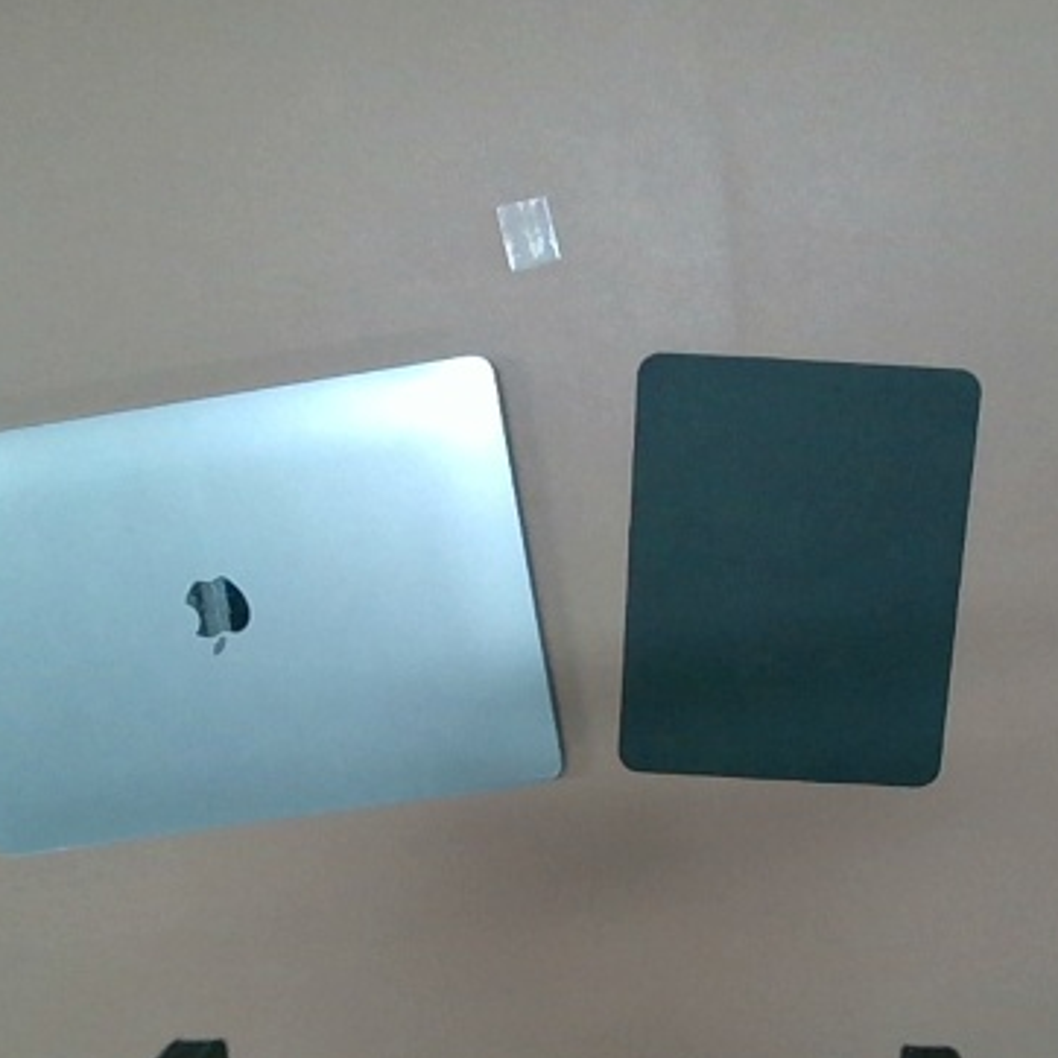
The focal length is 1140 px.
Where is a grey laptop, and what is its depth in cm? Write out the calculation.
Pixel: (249, 603)
Endpoints: (188, 401), (256, 820)
Size in pixels = sqrt((256 - 188)^2 + (820 - 401)^2) = 424 px
Physical size ≈ 20.9 cm
Depth = focal length * physical size / size in pixels = 1140 * 20.9 / 424 = 56.2 cm
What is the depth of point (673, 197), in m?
0.521
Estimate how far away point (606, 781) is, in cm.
57.8
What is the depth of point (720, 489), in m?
0.548
